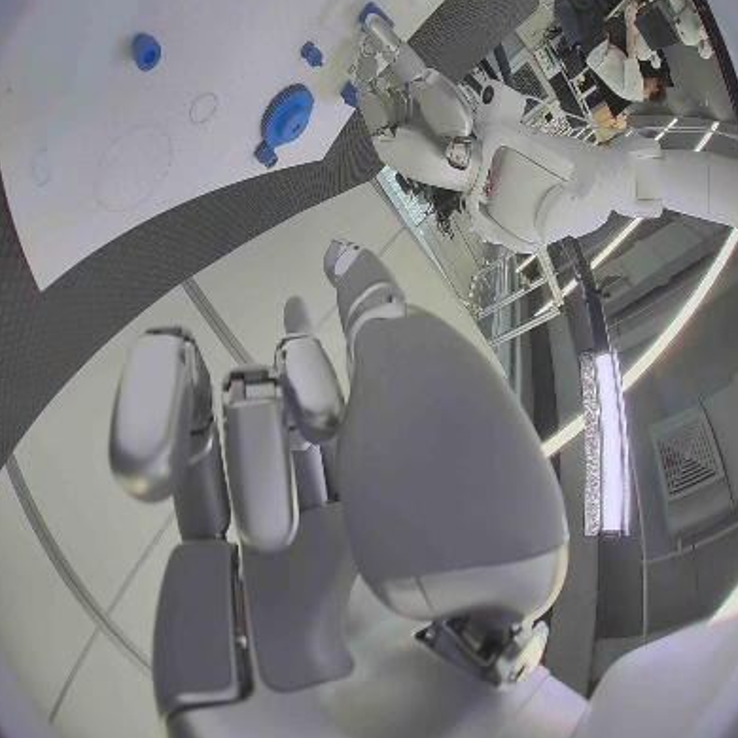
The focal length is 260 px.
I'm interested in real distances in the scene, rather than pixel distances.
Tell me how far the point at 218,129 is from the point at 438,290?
4.483 ft

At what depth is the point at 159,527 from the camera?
0.80 metres

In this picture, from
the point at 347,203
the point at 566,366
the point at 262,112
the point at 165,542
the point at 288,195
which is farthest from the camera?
the point at 566,366

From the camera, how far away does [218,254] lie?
355 mm

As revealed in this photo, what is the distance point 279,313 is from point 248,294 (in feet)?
0.48

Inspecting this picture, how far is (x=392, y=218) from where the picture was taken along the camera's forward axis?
51.43 inches

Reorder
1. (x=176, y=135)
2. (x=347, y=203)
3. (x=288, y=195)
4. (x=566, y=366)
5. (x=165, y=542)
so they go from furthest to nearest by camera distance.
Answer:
(x=566, y=366), (x=347, y=203), (x=165, y=542), (x=288, y=195), (x=176, y=135)

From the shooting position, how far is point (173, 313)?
0.79 metres

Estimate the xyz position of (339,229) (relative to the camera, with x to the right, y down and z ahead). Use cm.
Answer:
(-14.8, -55.4, 119.3)

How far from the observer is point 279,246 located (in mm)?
1057

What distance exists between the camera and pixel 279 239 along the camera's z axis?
1056 mm

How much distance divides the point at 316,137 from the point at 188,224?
202 mm

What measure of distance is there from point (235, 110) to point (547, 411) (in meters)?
2.81

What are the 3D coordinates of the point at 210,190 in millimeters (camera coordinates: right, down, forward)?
(-174, -154, 220)

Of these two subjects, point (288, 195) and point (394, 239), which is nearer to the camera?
point (288, 195)

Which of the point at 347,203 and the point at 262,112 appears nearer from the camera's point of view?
the point at 262,112

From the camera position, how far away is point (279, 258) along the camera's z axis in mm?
1060

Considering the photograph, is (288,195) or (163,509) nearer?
(288,195)

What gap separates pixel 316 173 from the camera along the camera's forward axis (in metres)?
0.41

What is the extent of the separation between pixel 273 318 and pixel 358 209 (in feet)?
2.10

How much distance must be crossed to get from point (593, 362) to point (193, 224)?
0.85 meters

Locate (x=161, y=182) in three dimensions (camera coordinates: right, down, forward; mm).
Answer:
(-178, -124, 151)

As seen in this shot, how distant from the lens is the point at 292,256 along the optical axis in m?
1.09
